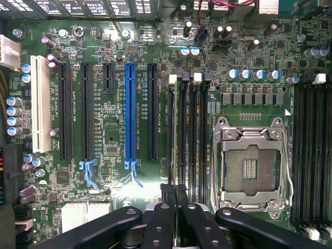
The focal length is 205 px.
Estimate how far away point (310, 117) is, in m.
0.200
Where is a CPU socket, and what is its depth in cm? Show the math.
Location: (251, 166)
Edge pixels: (251, 210), (252, 127)
Size in pixels = √((252 − 251)² + (210 − 127)²) = 83 px
Physical size ≈ 8.2 cm
Depth = focal length × physical size ÷ size in pixels = 205 × 8.2 ÷ 83 = 20.3 cm
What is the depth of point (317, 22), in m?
0.199
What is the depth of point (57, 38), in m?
0.190
